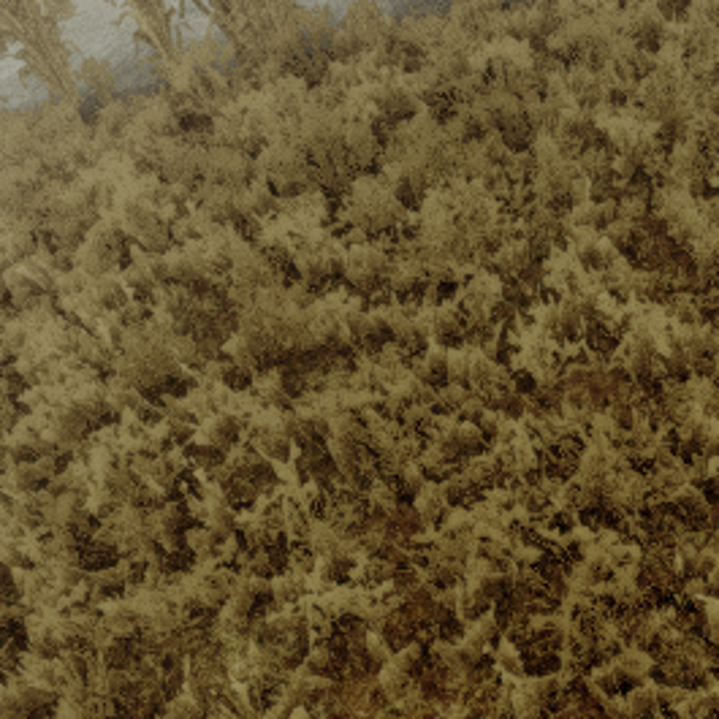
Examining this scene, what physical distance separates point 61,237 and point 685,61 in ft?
16.5

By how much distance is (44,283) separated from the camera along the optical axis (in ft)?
22.8

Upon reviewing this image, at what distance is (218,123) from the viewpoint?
24.5 feet

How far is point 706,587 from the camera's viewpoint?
412 cm

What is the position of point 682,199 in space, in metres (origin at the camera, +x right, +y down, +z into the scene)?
(1.96, -1.00, 5.31)

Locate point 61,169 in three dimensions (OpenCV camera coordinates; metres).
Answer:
(-2.82, -1.81, 7.93)

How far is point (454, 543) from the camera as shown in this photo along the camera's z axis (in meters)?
4.84

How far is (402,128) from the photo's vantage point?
6.48m

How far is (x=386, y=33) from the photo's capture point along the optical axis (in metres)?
7.38

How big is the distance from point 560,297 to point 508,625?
6.90 ft

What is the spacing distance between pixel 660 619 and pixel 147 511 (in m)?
2.85

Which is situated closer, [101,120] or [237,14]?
[237,14]

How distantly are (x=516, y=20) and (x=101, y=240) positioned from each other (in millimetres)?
3856

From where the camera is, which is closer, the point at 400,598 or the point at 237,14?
the point at 400,598

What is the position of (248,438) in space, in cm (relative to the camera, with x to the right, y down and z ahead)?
(-67, 44, 520)

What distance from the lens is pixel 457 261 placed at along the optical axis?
18.9 ft

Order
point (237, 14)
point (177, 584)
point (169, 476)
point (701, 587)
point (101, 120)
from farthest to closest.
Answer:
point (101, 120)
point (237, 14)
point (169, 476)
point (177, 584)
point (701, 587)

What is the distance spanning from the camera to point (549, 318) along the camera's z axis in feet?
17.2

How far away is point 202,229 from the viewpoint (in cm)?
664

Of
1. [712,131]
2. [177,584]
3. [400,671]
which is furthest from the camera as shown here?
[712,131]

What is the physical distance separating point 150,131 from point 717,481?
550 cm

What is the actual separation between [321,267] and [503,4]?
346 centimetres

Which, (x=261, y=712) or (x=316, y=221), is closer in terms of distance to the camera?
(x=261, y=712)
